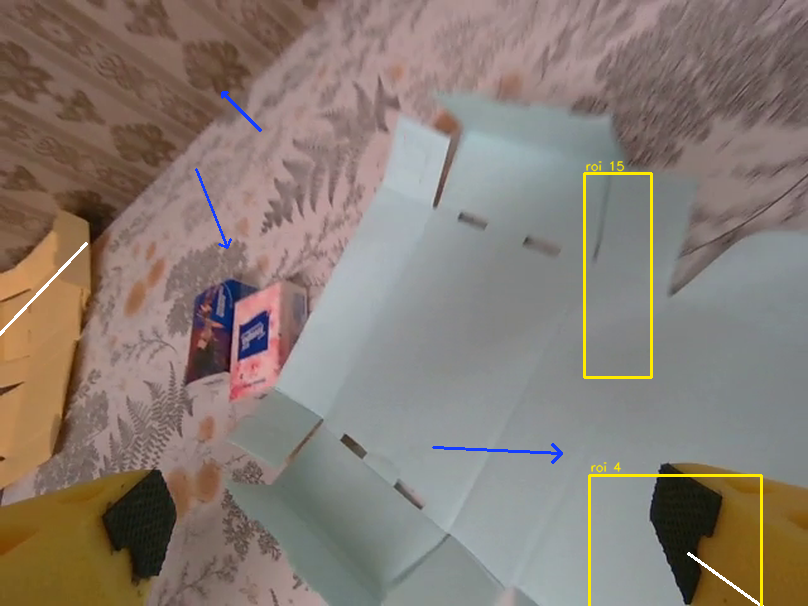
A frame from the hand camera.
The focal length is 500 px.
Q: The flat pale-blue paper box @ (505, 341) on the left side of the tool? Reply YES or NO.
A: NO
